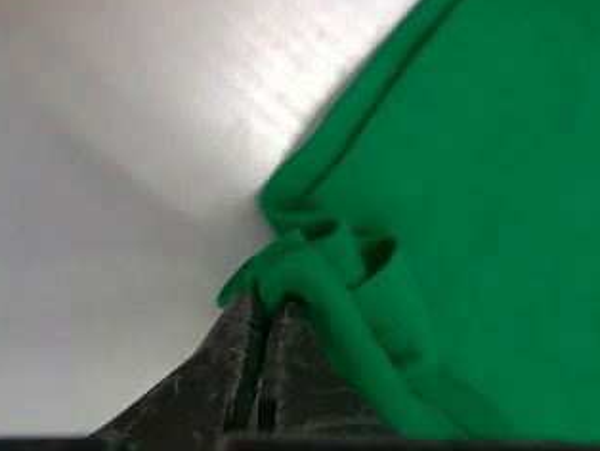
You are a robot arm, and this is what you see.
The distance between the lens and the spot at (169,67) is 0.155 m.
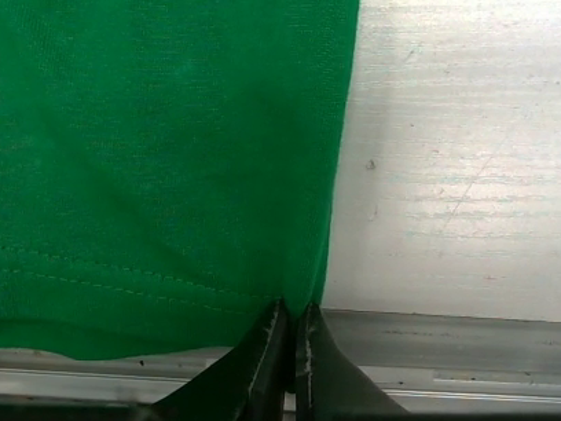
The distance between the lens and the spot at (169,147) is 0.140 m.
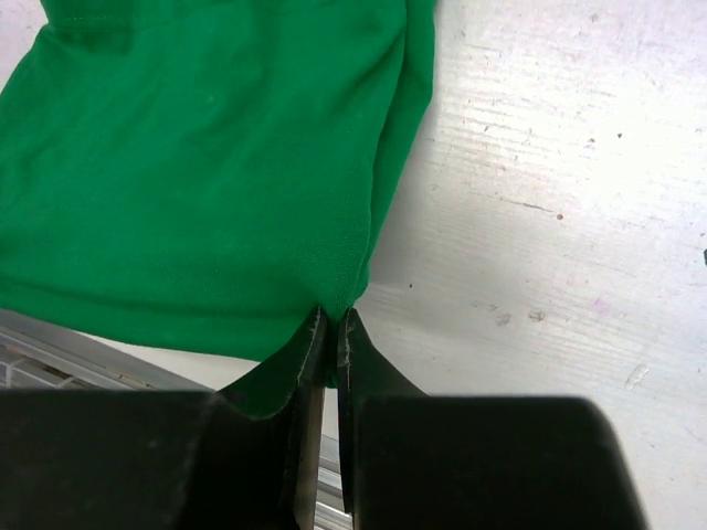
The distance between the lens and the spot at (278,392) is 0.079 m.
